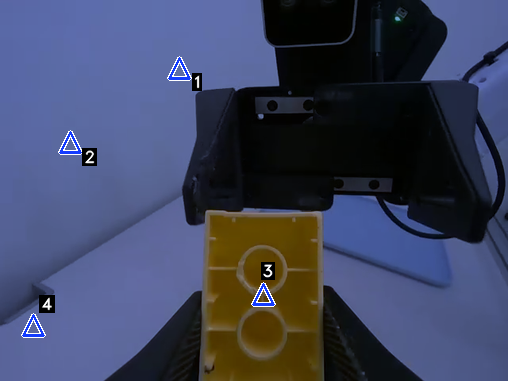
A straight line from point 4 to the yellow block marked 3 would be 41.0 cm long.
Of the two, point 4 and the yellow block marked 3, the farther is point 4.
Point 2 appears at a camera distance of 43.0 cm.
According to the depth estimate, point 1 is 60.2 cm from the camera.
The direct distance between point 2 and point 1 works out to 26.6 cm.
